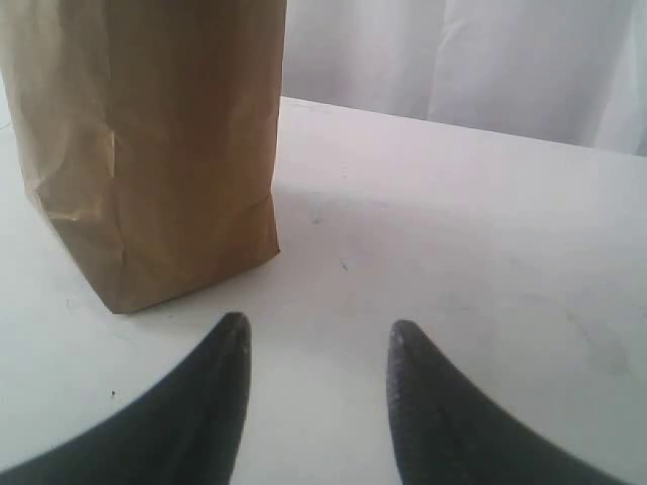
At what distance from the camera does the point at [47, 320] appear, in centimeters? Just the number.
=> 34.9
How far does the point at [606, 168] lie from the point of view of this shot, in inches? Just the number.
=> 23.9
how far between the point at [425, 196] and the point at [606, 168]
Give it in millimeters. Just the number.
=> 252
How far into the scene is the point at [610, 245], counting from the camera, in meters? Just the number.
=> 0.468
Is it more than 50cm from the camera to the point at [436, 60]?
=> yes
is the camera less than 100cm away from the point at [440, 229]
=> yes
